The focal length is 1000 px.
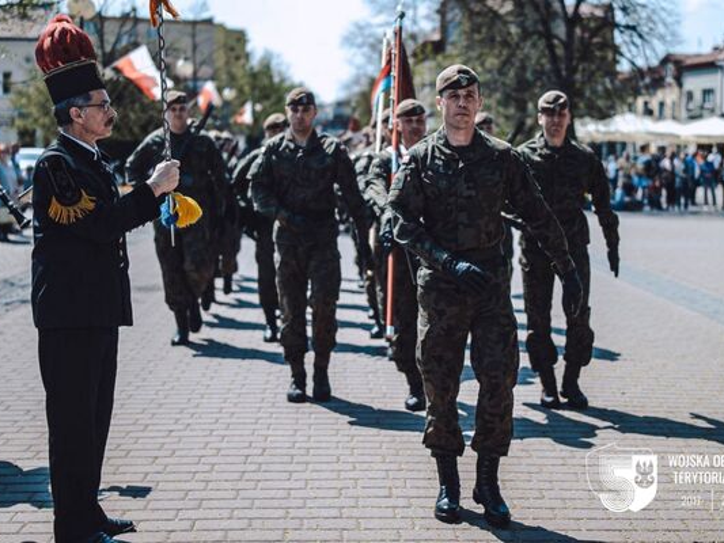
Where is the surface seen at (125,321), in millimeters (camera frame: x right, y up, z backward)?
(-1101, -231, -4654)

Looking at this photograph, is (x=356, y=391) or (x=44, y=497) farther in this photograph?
(x=356, y=391)

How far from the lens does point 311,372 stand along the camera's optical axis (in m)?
8.89

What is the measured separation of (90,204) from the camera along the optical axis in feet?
14.0

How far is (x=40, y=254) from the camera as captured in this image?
4.42 m

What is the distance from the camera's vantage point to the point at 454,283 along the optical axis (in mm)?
5104

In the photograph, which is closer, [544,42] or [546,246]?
[546,246]

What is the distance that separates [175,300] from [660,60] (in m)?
29.4

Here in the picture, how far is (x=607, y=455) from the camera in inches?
243

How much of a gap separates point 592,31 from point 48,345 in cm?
3549

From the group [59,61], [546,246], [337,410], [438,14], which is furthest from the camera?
[438,14]

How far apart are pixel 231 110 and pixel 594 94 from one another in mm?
32985

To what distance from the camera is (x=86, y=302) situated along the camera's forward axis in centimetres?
441

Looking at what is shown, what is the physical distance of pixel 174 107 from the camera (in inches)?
376

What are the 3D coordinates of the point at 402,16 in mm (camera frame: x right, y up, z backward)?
(314, 1961, -7720)

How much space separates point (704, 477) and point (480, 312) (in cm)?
175

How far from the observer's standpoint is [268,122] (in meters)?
11.7

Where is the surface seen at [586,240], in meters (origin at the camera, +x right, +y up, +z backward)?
(1.63, 0.22, -7.33)

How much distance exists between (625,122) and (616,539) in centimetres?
3736

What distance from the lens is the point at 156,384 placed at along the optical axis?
8.32m

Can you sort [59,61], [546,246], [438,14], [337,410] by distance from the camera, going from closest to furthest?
[59,61], [546,246], [337,410], [438,14]

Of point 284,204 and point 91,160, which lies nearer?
point 91,160

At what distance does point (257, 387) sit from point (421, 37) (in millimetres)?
49261
